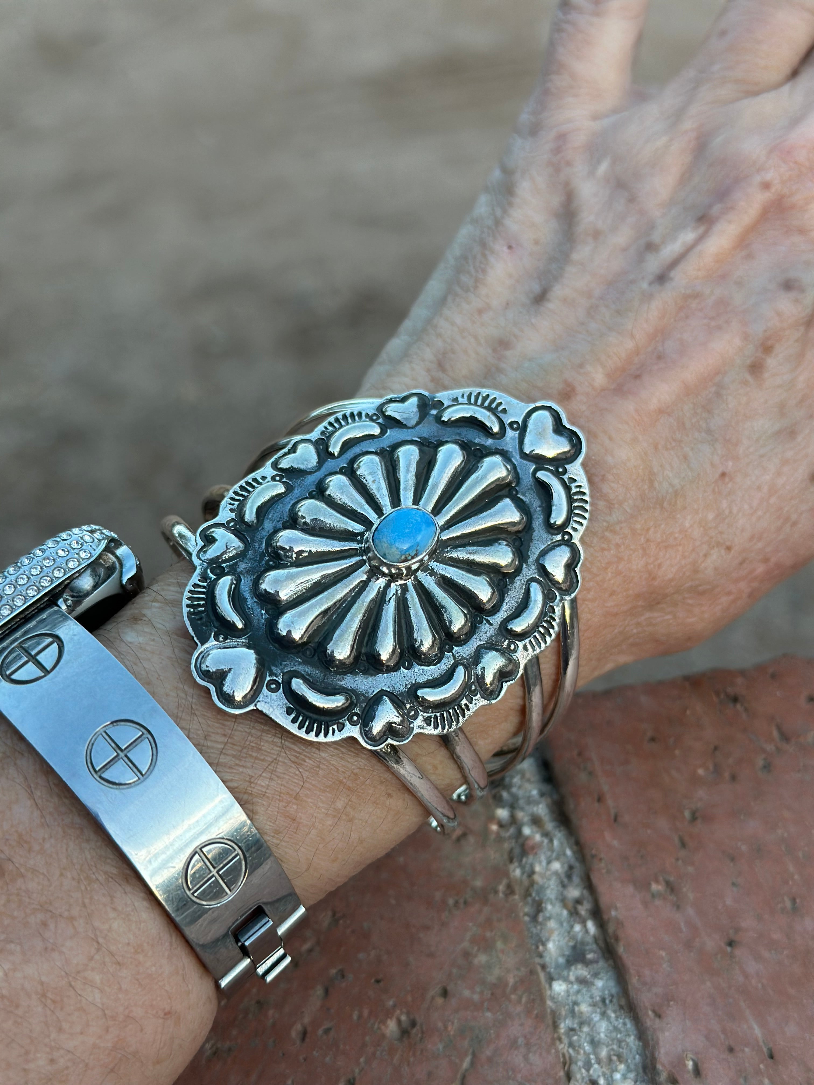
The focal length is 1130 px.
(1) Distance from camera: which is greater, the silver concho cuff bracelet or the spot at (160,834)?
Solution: the silver concho cuff bracelet
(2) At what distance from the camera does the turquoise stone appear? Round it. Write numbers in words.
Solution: nineteen centimetres
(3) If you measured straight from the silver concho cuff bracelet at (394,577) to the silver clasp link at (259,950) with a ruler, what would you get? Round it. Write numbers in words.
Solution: six centimetres
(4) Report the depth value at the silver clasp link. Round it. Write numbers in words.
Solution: eighteen centimetres
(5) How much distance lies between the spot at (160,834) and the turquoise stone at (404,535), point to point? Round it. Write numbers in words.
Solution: six centimetres
